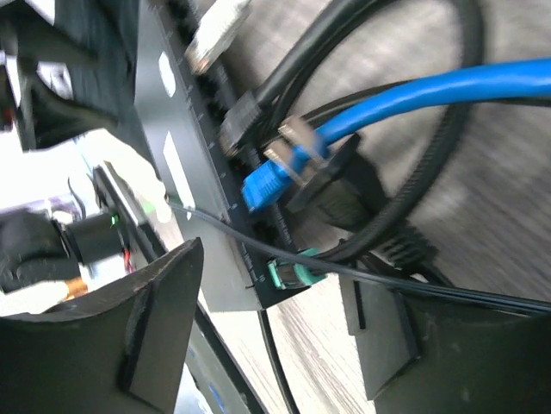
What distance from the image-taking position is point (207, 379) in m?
0.382

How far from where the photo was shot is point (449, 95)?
8.1cm

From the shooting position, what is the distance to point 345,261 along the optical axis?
0.359ft

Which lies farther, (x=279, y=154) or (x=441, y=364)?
(x=279, y=154)

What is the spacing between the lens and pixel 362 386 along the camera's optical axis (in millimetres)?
180

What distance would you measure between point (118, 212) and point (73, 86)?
0.181 metres

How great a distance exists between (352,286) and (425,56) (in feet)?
0.271

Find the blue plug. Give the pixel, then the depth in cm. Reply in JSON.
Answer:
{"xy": [265, 186], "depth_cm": 13.0}

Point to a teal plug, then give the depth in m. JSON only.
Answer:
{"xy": [296, 272], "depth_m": 0.130}

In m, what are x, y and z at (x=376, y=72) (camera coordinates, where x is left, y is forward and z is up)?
(-0.036, 0.121, 0.048)

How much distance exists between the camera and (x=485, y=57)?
0.095 metres

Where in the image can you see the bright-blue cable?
(447,87)

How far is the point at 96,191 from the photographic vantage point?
492 millimetres

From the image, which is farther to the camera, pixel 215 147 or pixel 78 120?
pixel 78 120

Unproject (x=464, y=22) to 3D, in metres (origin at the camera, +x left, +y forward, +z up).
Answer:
(-0.054, 0.095, 0.052)

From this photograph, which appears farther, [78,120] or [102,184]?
[102,184]

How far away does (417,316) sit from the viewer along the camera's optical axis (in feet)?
0.231

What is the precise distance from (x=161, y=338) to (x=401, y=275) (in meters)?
0.074

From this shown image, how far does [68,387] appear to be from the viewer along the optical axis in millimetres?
60
